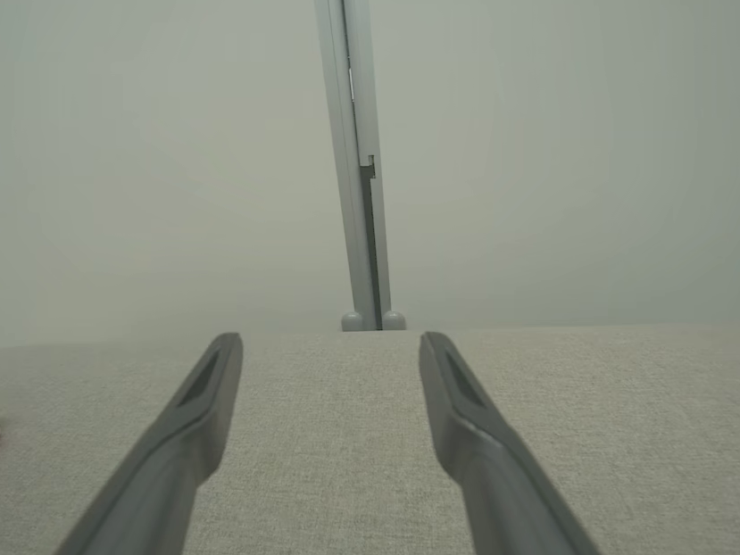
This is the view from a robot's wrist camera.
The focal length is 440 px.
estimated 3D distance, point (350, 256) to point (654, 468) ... 56 cm
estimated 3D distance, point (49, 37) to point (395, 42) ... 55 cm
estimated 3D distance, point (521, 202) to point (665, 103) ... 21 cm
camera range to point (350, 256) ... 75 cm
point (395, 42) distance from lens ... 63 cm
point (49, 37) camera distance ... 66 cm
